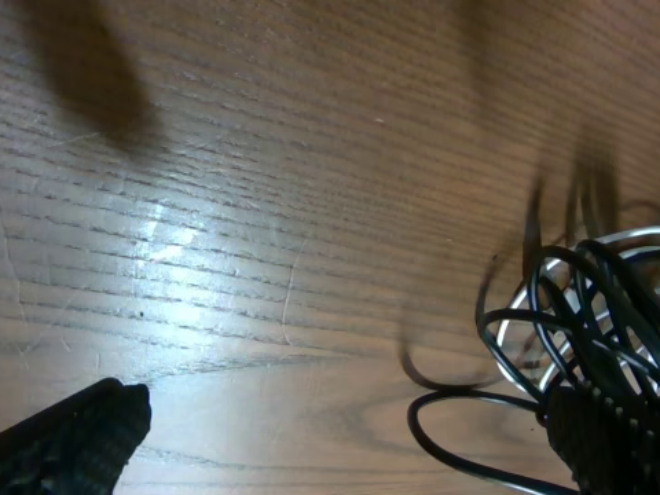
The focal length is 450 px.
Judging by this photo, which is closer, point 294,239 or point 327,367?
point 294,239

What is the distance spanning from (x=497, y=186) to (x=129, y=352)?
0.146m

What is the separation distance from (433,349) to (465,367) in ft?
0.090

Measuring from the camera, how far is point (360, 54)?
12.8 cm

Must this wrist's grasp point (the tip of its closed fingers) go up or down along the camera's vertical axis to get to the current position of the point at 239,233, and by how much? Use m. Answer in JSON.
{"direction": "up", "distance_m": 0.039}

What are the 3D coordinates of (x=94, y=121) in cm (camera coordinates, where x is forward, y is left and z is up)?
(11.9, 6.1, 3.3)

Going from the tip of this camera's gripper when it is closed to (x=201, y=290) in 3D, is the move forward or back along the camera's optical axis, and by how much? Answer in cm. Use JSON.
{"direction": "forward", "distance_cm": 5.9}

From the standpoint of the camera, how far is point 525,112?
0.153 m

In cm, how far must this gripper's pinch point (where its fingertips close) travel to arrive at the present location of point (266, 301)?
7.5

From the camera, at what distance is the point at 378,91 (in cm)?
13.5

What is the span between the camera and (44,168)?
0.121m

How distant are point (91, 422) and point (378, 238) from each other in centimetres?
10.7

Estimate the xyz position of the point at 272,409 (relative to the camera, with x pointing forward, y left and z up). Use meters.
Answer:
(0.194, 0.025, -0.070)

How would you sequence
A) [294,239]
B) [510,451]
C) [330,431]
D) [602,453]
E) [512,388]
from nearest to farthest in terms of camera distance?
[602,453] < [294,239] < [330,431] < [512,388] < [510,451]

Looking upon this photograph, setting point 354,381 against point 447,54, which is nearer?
point 447,54

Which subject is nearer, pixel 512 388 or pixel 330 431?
pixel 330 431

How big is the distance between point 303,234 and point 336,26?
65 millimetres

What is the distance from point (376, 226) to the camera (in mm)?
160

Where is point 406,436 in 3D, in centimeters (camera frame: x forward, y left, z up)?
(23.5, -4.1, -10.1)

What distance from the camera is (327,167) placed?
5.65 inches

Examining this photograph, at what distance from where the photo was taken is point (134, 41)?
11.2cm

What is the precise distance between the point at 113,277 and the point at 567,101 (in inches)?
6.49

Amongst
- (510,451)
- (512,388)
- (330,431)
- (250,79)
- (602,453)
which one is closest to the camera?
(602,453)

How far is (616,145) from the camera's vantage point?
0.172 meters

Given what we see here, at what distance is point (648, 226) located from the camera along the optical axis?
0.666ft

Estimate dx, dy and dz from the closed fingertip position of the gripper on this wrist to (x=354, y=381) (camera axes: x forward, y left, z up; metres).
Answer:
(0.105, -0.007, -0.026)

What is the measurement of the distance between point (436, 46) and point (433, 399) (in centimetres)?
16.4
